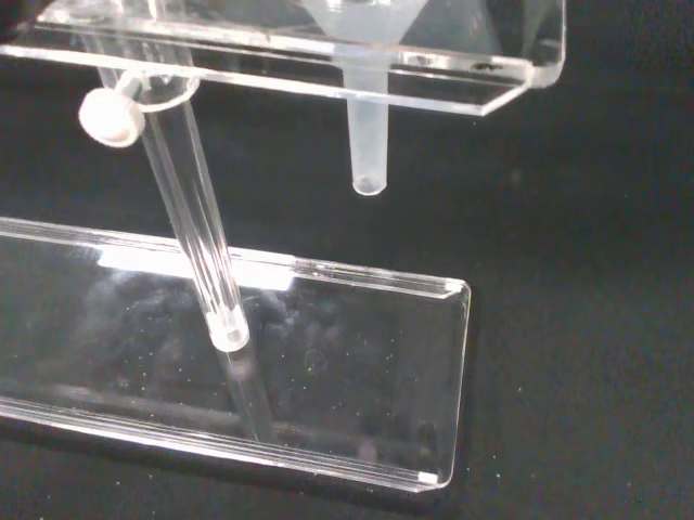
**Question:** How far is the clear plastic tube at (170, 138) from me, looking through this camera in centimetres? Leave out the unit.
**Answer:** 18.9

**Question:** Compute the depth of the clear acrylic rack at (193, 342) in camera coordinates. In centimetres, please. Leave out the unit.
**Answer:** 28.8

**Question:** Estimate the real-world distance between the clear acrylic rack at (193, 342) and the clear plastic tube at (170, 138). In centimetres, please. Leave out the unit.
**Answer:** 12.3

